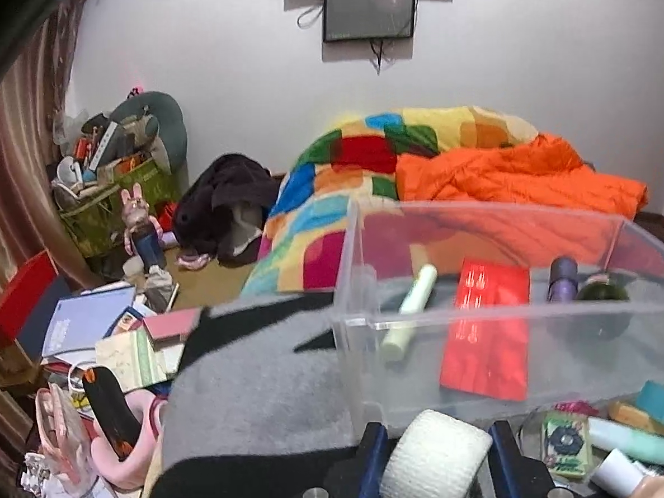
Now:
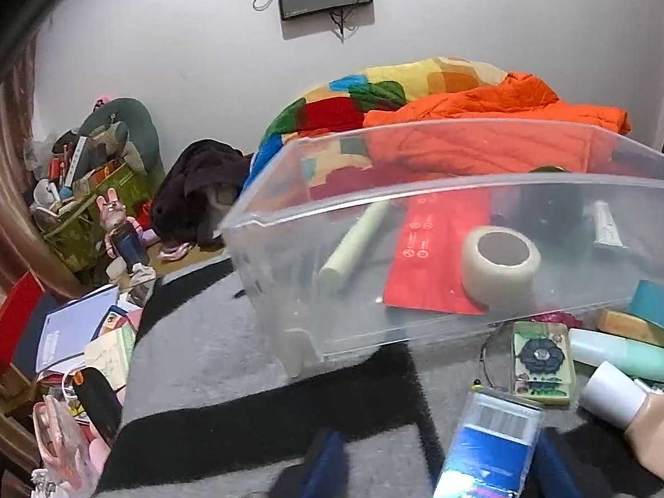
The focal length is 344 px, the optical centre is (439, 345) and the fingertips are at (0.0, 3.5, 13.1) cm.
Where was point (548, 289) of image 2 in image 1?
[573, 379]
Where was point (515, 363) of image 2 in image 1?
[546, 445]
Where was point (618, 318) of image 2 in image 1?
[627, 411]
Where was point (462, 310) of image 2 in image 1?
[504, 396]
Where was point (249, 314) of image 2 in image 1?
[312, 372]
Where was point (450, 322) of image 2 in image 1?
[493, 404]
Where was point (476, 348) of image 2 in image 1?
[514, 428]
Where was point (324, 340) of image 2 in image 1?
[388, 410]
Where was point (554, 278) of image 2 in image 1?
[578, 370]
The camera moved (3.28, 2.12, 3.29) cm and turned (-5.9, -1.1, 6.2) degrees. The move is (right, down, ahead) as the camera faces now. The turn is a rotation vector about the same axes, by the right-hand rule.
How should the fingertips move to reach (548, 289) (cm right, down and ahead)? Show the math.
In image 1: (573, 379)
Lens distortion: too large to triangulate
Depth ≈ 15.6 cm
Right of the camera ≈ 5.2 cm
Down from the camera ≈ -2.7 cm
From the fingertips = (right, down, depth) − fingertips = (5.2, -2.7, 15.6) − (0.0, 3.5, 13.1) = (5.2, -6.2, 2.5) cm
Between the fingers? no
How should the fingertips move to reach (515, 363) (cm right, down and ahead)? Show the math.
In image 1: (546, 445)
Lens distortion: too large to triangulate
Depth ≈ 14.1 cm
Right of the camera = (x − centre x) × depth ÷ focal length = (515 − 439) × 14.1 ÷ 344 = 3.1 cm
Down from the camera = (y − centre y) × depth ÷ focal length = (363 − 345) × 14.1 ÷ 344 = 0.7 cm
From the fingertips = (right, down, depth) − fingertips = (3.1, 0.7, 14.1) − (0.0, 3.5, 13.1) = (3.1, -2.8, 1.0) cm
Between the fingers? no
